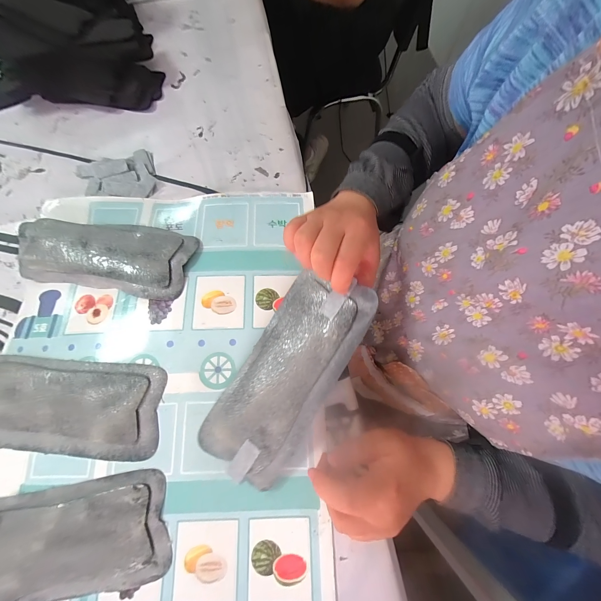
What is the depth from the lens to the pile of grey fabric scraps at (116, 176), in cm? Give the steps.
Edge pixels: (76, 174), (152, 155)
Real span parallel to the image plane ≈ 11.7 cm
Span in pixels = √((152 - 76)² + (174 - 155)²) = 78 px
Focal length ≈ 260 px
Distance from the camera = focal length × real span / span in pixels = 260 × 11.7 / 78 = 39.0 cm
